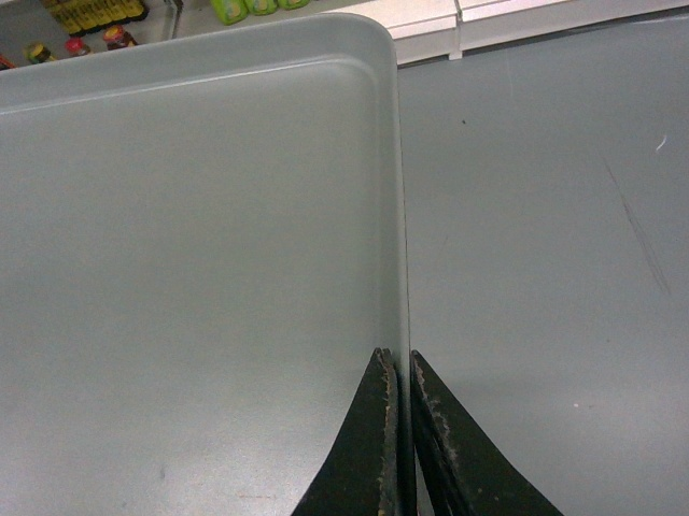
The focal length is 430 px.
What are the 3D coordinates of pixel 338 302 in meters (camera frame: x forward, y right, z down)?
(0.119, -0.004, 0.011)

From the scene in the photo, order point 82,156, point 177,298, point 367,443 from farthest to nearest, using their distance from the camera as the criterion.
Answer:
point 82,156 → point 177,298 → point 367,443

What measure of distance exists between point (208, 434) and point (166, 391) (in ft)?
0.057

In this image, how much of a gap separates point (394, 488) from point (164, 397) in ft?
0.249

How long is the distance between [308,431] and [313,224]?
62mm

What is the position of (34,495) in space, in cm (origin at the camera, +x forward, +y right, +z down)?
(10.9, -8.1, 5.9)

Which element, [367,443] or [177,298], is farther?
[177,298]

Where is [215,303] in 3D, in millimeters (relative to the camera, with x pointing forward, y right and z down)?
(127, -40, 12)

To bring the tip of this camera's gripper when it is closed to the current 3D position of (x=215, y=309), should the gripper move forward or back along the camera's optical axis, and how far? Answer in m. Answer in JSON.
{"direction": "forward", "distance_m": 0.025}

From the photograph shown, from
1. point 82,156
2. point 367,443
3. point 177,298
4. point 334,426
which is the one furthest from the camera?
point 82,156

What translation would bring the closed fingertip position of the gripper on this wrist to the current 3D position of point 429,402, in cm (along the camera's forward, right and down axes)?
(-2.2, 0.5, 0.3)

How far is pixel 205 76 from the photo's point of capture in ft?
0.589

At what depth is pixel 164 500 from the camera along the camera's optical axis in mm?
102

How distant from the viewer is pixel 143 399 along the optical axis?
0.114m

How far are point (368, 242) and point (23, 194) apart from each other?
0.140 meters

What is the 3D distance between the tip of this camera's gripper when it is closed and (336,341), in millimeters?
18

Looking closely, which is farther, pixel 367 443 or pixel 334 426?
pixel 334 426

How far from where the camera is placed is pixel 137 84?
0.605 feet

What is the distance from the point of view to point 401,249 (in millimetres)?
110

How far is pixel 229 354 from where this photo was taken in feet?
0.385

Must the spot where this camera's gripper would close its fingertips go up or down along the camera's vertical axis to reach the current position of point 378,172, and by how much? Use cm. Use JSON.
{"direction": "up", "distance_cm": 5.2}

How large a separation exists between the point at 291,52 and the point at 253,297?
0.336ft

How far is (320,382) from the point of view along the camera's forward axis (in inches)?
4.26

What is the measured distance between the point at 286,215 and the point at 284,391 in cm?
5.6

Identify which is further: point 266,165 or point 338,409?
point 266,165

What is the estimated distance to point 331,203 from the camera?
0.455 feet

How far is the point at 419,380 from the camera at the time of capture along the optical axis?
85 mm
